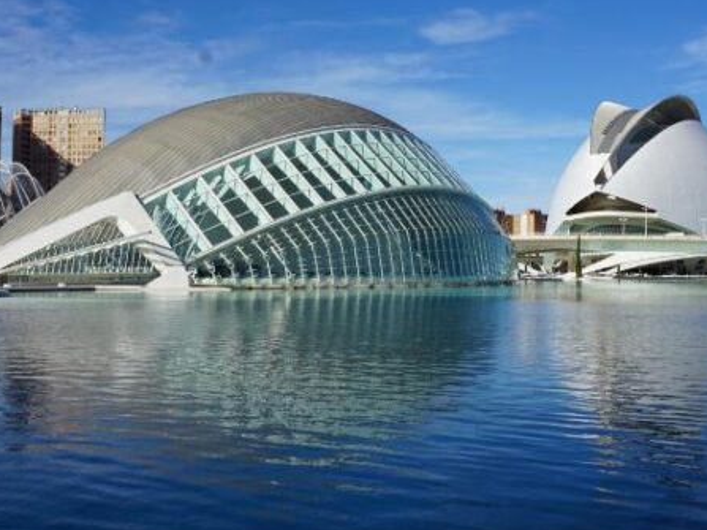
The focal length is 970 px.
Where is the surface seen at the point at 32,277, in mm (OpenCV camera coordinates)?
(-16980, 649, 52397)

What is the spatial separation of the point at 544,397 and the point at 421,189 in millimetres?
42005

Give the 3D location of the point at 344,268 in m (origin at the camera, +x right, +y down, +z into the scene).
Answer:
(-0.49, 0.16, 51.54)

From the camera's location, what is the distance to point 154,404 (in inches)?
472

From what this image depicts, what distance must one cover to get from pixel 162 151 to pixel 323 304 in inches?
721

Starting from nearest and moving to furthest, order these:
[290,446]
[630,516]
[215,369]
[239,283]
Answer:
[630,516] < [290,446] < [215,369] < [239,283]

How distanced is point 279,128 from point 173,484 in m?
44.6

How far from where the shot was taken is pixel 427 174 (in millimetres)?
55843

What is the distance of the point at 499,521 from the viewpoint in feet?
22.5

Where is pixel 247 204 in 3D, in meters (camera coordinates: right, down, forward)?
(-5.12, -2.92, 47.21)

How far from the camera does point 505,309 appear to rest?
34.4 metres

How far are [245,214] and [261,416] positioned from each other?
36.4m

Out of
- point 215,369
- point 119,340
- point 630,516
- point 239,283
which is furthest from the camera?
point 239,283

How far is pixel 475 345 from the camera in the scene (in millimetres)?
19712

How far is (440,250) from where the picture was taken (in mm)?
57018

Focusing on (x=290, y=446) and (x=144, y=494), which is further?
(x=290, y=446)

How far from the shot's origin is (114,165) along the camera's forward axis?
51157 millimetres

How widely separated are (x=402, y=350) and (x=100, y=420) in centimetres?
858

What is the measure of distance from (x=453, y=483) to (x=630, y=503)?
4.79 ft

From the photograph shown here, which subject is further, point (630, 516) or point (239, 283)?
point (239, 283)

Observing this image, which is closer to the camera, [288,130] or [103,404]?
[103,404]

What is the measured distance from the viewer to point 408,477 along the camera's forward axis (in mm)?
8174

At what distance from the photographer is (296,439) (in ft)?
32.4
